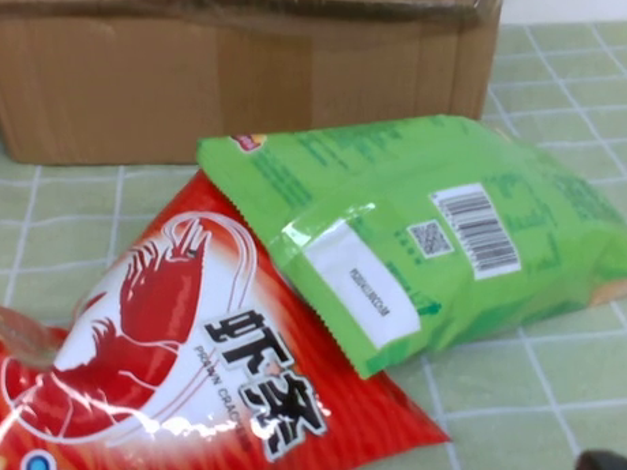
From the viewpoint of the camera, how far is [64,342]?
27.1cm

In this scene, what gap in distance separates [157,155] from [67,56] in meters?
0.07

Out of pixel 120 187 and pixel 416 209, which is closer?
pixel 416 209

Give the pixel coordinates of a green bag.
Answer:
[427, 232]

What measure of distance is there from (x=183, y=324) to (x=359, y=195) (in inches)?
3.33

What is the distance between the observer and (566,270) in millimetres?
337

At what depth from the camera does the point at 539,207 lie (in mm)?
339

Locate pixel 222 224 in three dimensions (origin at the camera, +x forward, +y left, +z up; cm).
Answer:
(32.3, 3.5, 0.4)

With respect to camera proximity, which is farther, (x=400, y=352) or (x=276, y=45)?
(x=276, y=45)

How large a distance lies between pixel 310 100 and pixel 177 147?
82 mm

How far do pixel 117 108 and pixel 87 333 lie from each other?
22.0 centimetres

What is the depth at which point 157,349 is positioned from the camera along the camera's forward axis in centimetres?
27.1

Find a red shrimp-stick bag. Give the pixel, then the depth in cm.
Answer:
[162,406], 26.2 cm

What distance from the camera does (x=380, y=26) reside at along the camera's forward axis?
0.43 meters

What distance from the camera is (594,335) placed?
0.38 metres

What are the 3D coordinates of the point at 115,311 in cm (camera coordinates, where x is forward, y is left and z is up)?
(27.8, 6.7, -2.6)

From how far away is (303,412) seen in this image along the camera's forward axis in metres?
0.28

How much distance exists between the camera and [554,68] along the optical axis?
579 mm
